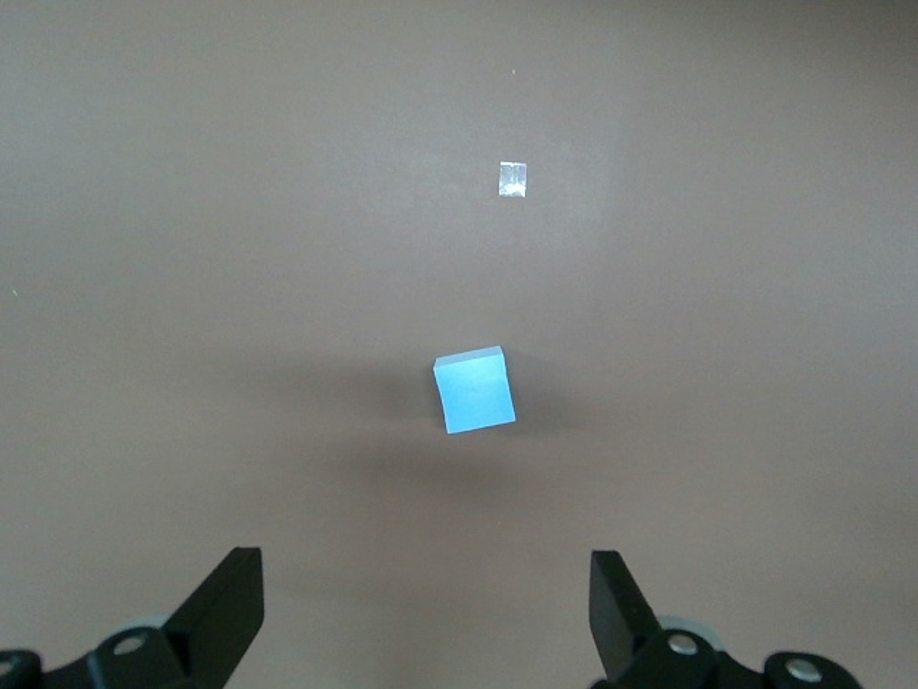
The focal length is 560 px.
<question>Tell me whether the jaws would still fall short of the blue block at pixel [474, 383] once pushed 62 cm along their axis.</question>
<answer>No.</answer>
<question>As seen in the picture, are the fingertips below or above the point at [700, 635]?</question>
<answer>Above.</answer>
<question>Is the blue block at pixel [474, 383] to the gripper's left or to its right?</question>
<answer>Right.</answer>
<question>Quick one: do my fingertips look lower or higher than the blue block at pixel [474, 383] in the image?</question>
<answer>Lower.</answer>
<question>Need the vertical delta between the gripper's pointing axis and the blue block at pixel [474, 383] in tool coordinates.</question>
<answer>Up: 0.5 cm.</answer>
